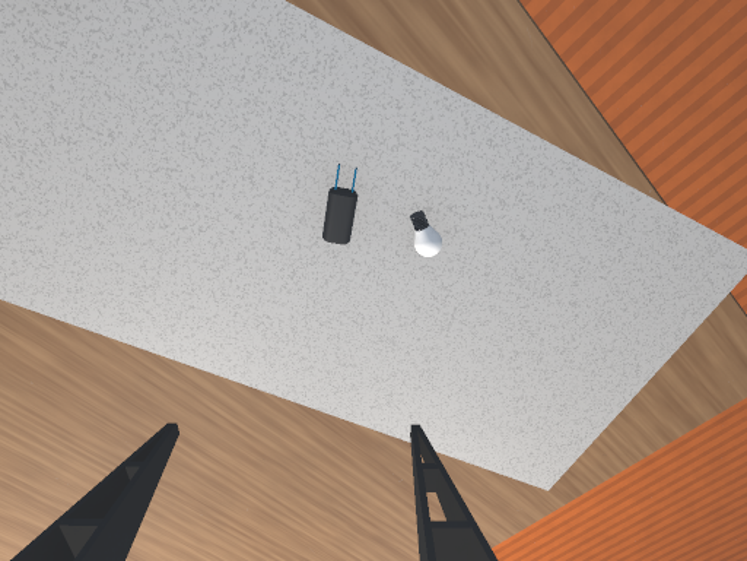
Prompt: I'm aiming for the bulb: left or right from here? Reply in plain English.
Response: The bulb is positioned to the gripper's right.

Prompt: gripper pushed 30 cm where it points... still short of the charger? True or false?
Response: False.

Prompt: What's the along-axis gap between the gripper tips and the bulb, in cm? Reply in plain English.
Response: For the fingertips to be even with the bulb, the arm must advance 22.1 cm.

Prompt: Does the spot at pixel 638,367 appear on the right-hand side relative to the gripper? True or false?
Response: True.

